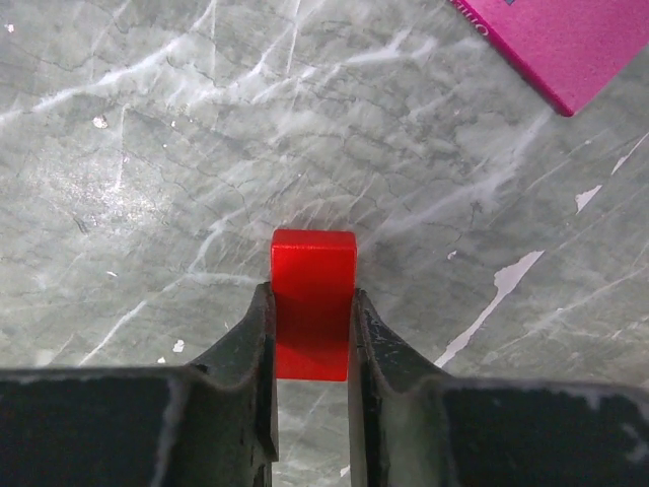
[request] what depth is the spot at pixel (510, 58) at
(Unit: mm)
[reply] Approximately 119 millimeters
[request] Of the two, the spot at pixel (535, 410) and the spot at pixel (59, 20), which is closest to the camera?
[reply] The spot at pixel (535, 410)
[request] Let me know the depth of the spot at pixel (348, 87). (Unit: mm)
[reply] Approximately 123 millimeters
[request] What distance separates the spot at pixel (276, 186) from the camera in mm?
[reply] Approximately 136 millimeters
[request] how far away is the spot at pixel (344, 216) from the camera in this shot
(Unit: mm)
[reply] Approximately 141 millimeters
